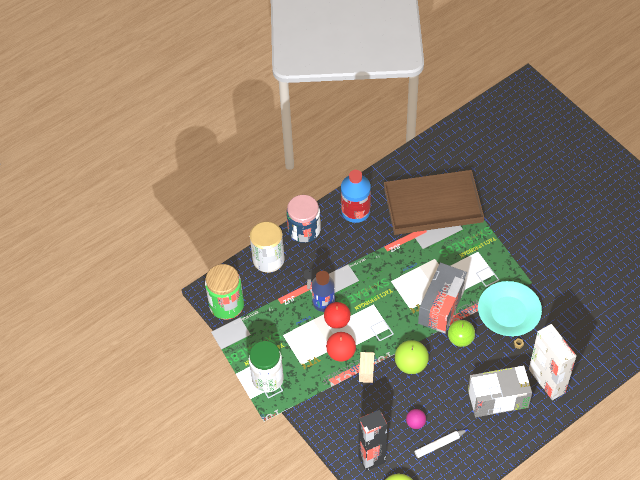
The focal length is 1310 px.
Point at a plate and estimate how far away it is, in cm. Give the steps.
Location: (509, 308)
Opposite edges: (478, 308), (541, 308)
Apparent span = 541 - 478 = 63 px
Actual span ~ 14.1 cm
Depth = focal length * actual span / apparent span = 1310 * 14.1 / 63 = 293.2 cm
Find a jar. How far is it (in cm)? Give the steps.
Location: (266, 366)
Opposite edges: (250, 368), (281, 364)
Apparent span = sqrt((281 - 250)**2 + (368 - 364)**2) = 31 px
Actual span ~ 6.6 cm
Depth = focal length * actual span / apparent span = 1310 * 6.6 / 31 = 278.9 cm
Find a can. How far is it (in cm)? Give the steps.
Location: (267, 246)
Opposite edges: (251, 248), (282, 245)
Apparent span = sqrt((282 - 251)**2 + (248 - 245)**2) = 31 px
Actual span ~ 7.2 cm
Depth = focal length * actual span / apparent span = 1310 * 7.2 / 31 = 304.3 cm
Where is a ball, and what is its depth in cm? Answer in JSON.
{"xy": [416, 419], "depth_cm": 279.1}
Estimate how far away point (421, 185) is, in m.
3.163
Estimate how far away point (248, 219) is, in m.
4.068
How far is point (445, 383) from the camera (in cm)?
288.0
